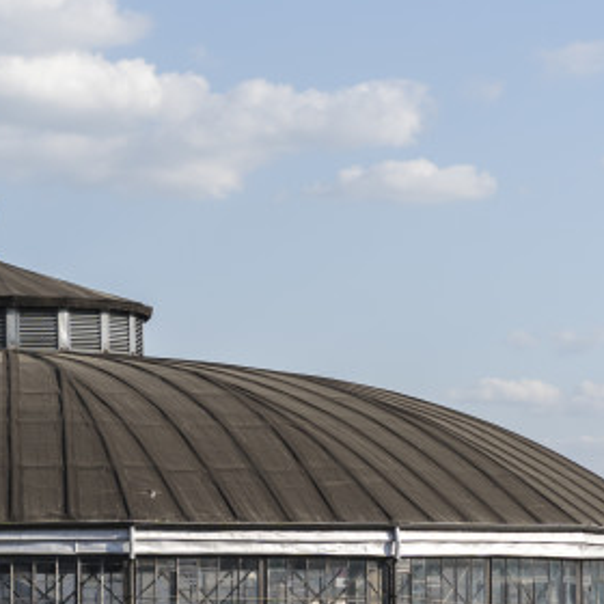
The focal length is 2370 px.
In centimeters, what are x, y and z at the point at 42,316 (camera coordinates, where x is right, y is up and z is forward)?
(-800, -43, 7284)

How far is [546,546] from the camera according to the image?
62914 millimetres

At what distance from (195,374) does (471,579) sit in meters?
11.8

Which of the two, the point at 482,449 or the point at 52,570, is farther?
the point at 482,449

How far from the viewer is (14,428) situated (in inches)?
2405

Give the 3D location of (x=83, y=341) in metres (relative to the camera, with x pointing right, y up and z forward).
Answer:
(-6.81, -1.24, 73.64)

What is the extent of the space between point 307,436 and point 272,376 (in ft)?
30.2

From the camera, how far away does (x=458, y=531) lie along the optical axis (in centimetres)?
6099

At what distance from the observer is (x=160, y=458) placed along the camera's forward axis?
60341mm

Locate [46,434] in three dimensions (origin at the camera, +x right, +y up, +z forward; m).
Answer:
(-6.56, -3.40, 60.85)

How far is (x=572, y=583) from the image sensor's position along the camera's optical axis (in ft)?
210

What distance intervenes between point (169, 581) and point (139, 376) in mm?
10623

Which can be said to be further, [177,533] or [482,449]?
[482,449]

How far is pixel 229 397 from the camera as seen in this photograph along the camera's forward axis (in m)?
65.9

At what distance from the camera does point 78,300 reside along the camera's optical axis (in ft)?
240

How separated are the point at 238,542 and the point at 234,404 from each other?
25.8 feet

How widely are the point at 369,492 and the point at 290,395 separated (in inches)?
308

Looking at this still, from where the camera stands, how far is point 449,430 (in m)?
69.1

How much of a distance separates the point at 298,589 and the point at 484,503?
6.75m

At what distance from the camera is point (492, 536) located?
203 feet
